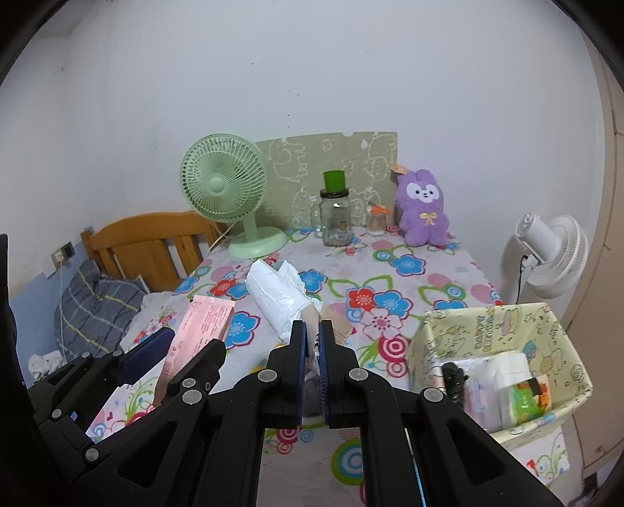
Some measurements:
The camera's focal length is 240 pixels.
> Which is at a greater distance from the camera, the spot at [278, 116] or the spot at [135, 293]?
The spot at [135, 293]
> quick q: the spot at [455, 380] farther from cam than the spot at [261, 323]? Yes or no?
No
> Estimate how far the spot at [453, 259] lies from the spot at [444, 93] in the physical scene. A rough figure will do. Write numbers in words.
Forty-eight centimetres
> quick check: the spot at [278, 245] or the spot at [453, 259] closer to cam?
The spot at [453, 259]
